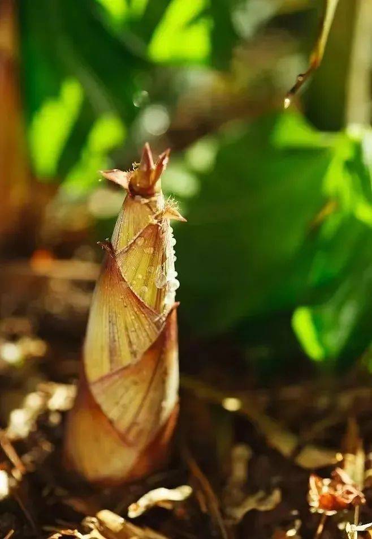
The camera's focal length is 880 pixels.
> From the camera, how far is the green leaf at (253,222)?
398 mm
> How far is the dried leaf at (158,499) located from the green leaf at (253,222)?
131 mm
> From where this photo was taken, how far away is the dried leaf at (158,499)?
336 mm
